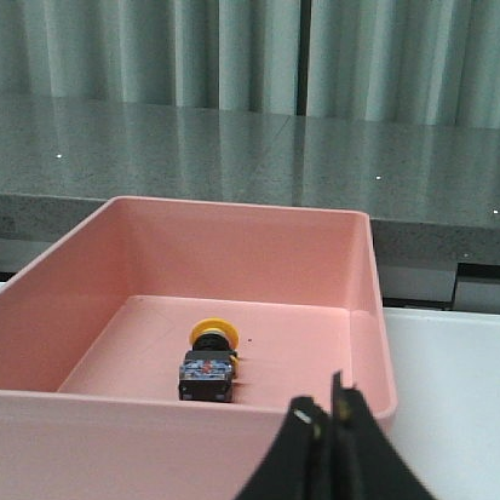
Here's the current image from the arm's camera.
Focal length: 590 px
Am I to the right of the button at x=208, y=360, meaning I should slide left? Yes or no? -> Yes
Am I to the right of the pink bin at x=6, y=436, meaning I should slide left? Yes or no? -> Yes
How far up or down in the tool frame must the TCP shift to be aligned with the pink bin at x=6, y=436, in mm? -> 101 mm down
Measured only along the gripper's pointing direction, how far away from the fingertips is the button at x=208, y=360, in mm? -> ~290 mm
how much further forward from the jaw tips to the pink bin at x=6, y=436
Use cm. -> ~14.3 cm
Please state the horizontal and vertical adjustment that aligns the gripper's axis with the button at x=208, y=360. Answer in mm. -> 85 mm left and 140 mm down
